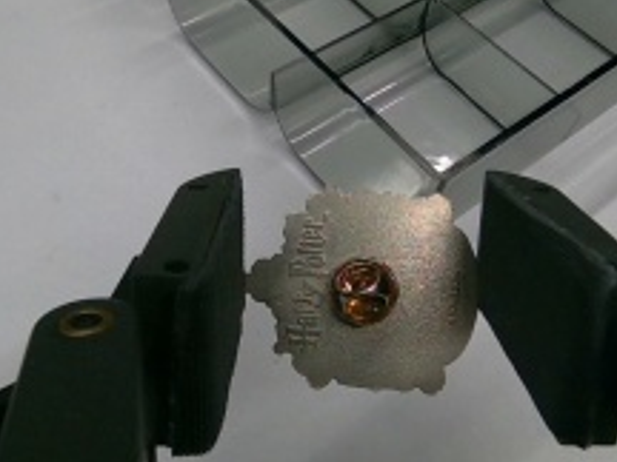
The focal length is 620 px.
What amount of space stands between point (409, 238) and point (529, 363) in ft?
0.088

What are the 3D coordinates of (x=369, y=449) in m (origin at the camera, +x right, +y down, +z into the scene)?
(0.015, 0.051, 0.147)

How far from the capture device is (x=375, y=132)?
0.142 meters

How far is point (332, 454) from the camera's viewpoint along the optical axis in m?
0.146

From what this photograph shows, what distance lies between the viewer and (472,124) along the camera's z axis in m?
0.197

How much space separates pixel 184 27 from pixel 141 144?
0.157 ft

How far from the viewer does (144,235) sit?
0.174 m

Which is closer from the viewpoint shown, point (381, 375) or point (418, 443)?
point (381, 375)

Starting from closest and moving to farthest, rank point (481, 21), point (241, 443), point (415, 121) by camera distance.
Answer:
1. point (241, 443)
2. point (415, 121)
3. point (481, 21)

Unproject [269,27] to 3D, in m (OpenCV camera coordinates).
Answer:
(-0.010, -0.052, 0.158)

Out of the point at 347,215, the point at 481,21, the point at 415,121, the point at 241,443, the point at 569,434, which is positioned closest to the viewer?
the point at 569,434

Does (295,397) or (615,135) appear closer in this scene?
(295,397)

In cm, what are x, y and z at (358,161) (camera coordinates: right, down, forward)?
(1.3, -1.8, 16.0)

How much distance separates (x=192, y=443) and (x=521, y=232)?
0.054 meters

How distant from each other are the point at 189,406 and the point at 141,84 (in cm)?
14.9

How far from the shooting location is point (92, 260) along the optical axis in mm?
169

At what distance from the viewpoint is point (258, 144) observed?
192 mm

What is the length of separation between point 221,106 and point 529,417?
5.04 inches

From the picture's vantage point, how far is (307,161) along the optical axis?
0.606 feet

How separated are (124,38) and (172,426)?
16.9 centimetres

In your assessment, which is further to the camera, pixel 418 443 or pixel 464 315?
pixel 418 443

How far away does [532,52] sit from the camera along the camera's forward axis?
8.49 inches

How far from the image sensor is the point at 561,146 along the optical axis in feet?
0.646
